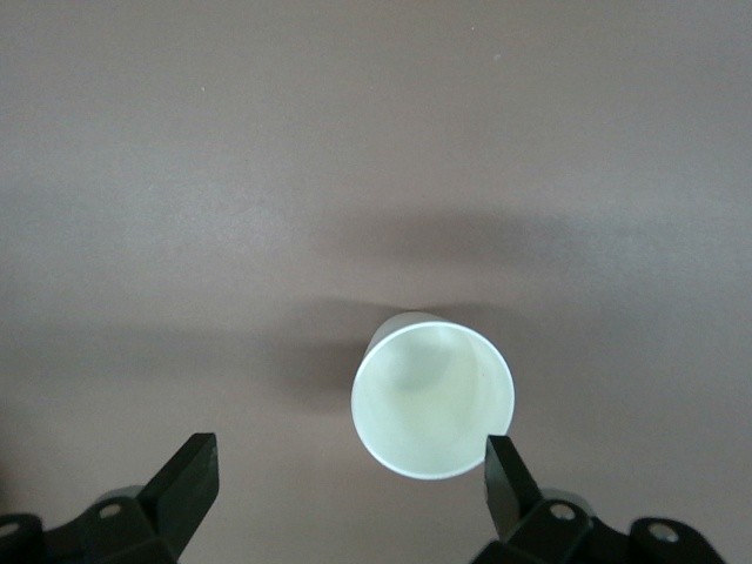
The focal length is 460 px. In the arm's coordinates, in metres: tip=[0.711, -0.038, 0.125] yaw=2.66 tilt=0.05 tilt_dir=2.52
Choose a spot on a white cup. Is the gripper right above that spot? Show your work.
White cup: pixel (431, 388)
Going straight down, the gripper lands at: (353, 364)
Error right in the image ≈ 0.051 m
Error up in the image ≈ -0.017 m
Image right, in the arm's axes = (cos(yaw), sin(yaw)) = (cos(2.66), sin(2.66)) = (-0.886, 0.463)
Image up, in the arm's axes = (-sin(yaw), cos(yaw)) = (-0.463, -0.886)
Move = error right * image right + error up * image up = 0.051 * (-0.886, 0.463) + (-0.017) * (-0.463, -0.886) = (-0.037, 0.039) m
New position = tip + move = (0.711, -0.038) + (-0.037, 0.039) = (0.674, 0.001) m
Length of the move = sqrt((-0.037)^2 + 0.039^2) = 0.054 m
Lined up (within 0.02 m)? 0.054 >= 0.02, so no
